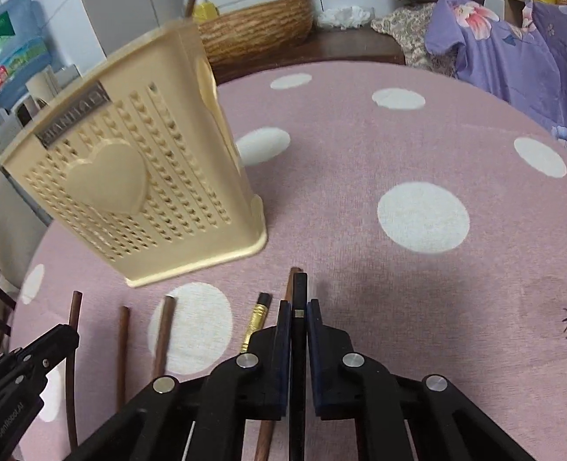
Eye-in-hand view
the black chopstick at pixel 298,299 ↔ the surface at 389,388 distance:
2.5 inches
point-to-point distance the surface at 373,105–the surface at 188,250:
10.4 inches
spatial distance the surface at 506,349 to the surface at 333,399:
4.8 inches
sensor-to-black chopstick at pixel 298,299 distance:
4.7 inches
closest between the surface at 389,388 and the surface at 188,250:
the surface at 389,388
